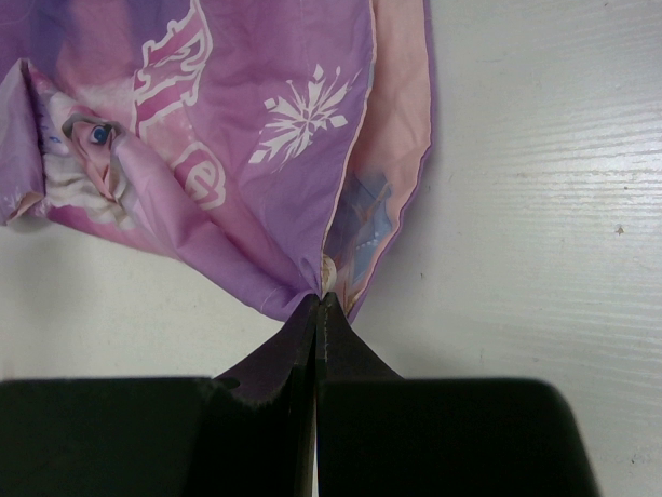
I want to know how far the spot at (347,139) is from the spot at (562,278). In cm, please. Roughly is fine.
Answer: ~11 centimetres.
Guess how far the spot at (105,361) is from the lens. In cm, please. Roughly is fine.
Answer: ~33 centimetres.
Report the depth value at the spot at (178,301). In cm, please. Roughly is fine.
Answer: ~29 centimetres.
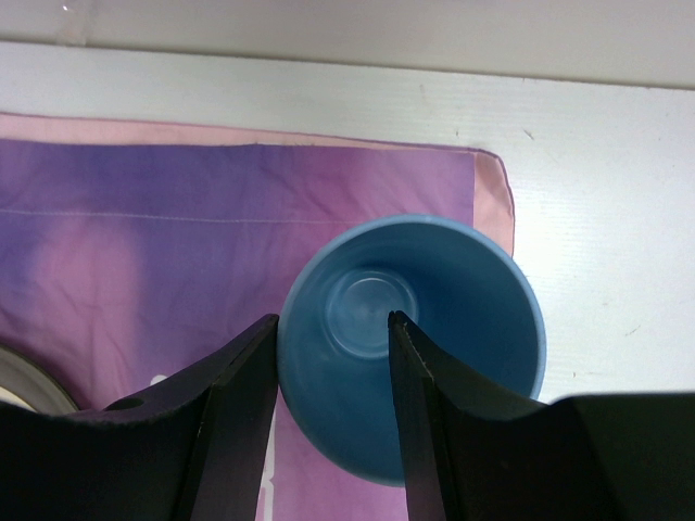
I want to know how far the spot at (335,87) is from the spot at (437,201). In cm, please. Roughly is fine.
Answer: ~10 centimetres.
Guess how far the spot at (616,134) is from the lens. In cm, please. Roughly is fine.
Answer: ~27 centimetres.
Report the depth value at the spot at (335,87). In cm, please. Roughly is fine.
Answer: ~27 centimetres.
